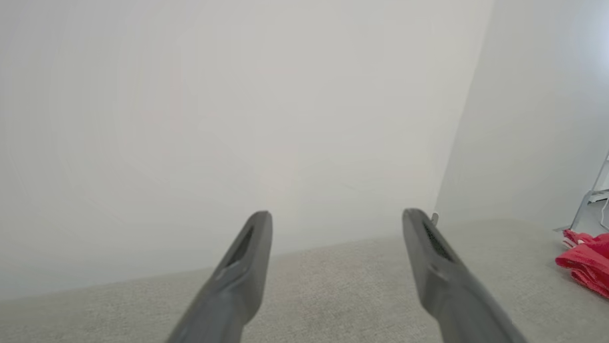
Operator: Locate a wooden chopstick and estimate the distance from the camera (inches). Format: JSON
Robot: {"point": null, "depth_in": null}
